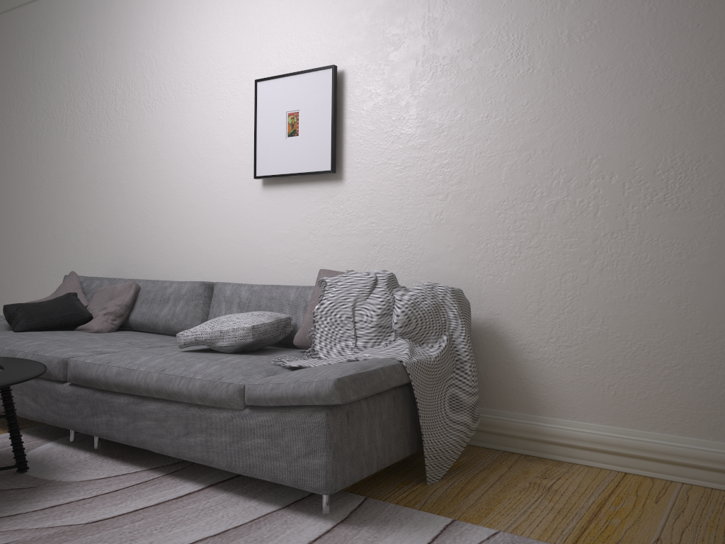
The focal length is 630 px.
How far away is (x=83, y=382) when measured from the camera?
2.71m

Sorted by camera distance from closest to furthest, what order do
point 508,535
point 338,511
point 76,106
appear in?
point 508,535, point 338,511, point 76,106

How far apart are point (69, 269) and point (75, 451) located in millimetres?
2374

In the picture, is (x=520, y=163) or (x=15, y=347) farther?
(x=15, y=347)

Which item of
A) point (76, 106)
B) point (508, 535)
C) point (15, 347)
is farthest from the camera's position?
point (76, 106)

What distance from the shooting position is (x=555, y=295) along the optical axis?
9.16 ft

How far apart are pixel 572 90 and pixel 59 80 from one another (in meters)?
3.97

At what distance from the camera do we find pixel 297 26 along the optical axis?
140 inches

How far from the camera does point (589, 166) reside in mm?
2707

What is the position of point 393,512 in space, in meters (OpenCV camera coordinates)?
(0.02, 0.82, 2.15)

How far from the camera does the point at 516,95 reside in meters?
2.88

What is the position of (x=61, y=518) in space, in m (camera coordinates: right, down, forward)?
(-1.07, 0.81, 2.07)

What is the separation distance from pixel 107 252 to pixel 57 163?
3.07 ft

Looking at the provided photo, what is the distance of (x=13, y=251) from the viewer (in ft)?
17.0

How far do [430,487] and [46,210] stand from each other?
4015 mm

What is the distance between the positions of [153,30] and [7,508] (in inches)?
127

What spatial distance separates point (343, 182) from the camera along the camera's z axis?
340 cm

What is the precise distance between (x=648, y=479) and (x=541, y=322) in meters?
0.77

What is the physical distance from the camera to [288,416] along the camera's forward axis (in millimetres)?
2111

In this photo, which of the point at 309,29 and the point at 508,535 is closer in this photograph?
the point at 508,535

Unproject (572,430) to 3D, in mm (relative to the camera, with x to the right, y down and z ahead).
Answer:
(804, 685, 2727)

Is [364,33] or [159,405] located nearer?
[159,405]

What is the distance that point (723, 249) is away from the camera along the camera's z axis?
2.44 meters
